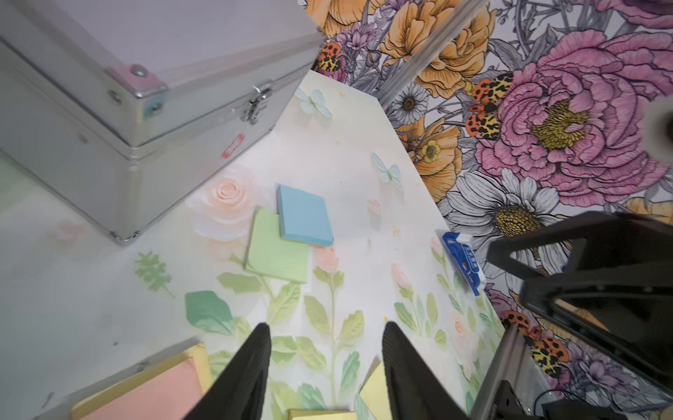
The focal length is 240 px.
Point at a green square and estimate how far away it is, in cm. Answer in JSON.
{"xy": [277, 256], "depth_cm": 28.4}
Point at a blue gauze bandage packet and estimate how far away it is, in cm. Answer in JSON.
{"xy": [456, 241], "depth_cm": 57.6}
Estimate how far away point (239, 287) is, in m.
0.247
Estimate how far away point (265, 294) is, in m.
0.260
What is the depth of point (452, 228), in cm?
72.2
